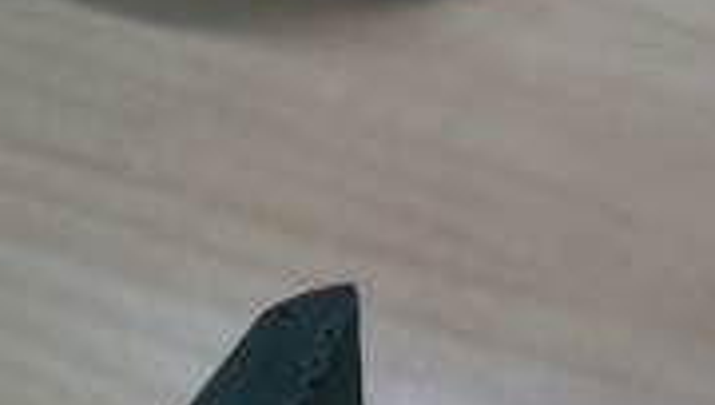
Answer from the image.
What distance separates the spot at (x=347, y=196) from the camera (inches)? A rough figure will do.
7
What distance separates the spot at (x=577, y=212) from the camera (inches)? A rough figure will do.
6
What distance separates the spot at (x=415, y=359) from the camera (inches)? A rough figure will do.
6
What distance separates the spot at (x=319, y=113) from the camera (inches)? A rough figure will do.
8
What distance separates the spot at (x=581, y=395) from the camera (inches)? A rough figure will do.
5
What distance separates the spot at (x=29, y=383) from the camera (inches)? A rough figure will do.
7
